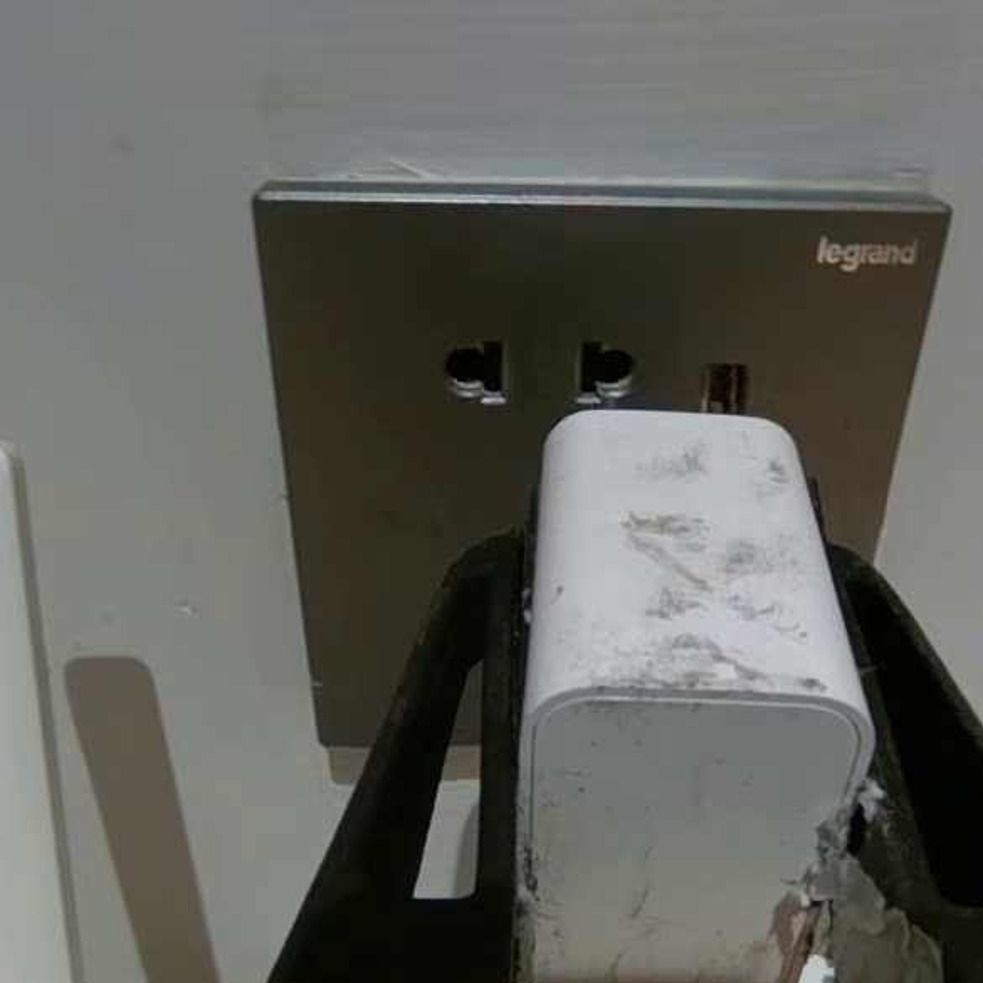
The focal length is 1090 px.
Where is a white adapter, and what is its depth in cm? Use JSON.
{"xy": [694, 725], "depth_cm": 9.3}
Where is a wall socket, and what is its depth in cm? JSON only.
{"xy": [486, 308], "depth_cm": 13.7}
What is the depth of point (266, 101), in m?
0.13
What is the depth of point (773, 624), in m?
0.10
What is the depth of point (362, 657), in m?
0.17
